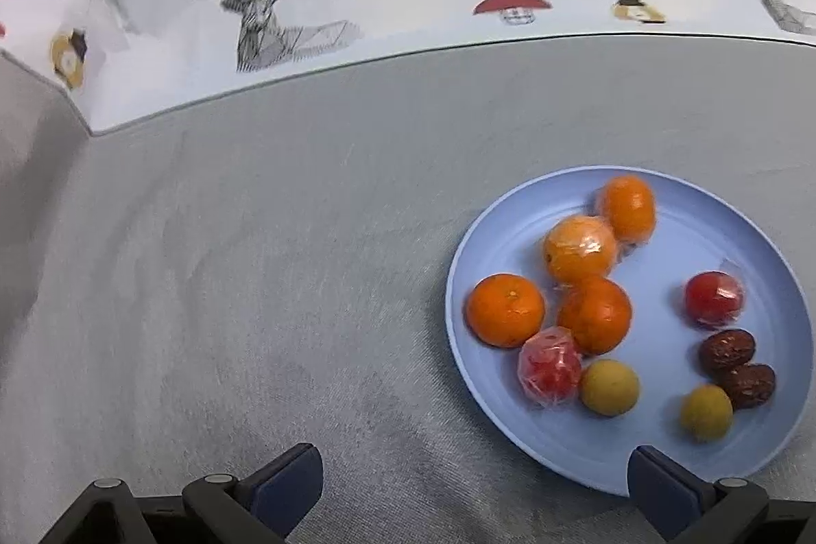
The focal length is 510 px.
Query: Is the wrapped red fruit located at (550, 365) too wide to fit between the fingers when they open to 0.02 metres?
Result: yes
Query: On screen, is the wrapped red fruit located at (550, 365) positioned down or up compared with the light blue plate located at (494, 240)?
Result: down
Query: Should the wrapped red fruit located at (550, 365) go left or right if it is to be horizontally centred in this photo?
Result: left
